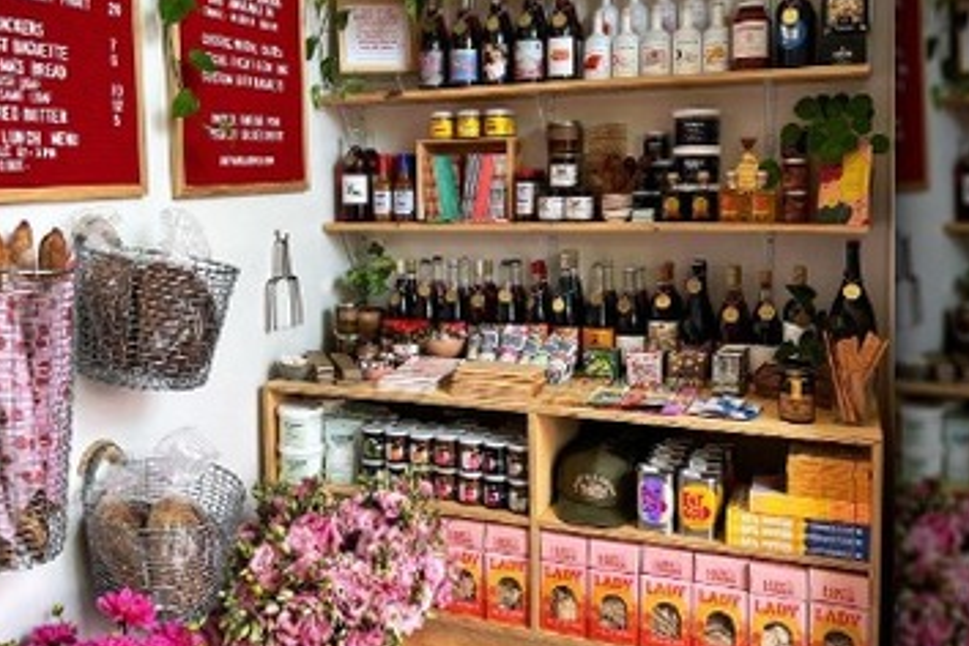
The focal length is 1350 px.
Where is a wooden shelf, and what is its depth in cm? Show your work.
Position in the image: (598, 88)
Endpoints: (318, 105), (871, 72)
Apparent size = sqrt((871 - 318)^2 + (105 - 72)^2) = 554 px
Physical size ≈ 145.5 cm
Depth = focal length * physical size / apparent size = 1350 * 145.5 / 554 = 354.6 cm
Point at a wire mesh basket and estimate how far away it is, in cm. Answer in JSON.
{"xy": [1, 409], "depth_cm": 242.0}
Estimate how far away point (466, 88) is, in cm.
357.0
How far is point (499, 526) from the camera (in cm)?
327.4
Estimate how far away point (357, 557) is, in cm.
309.2
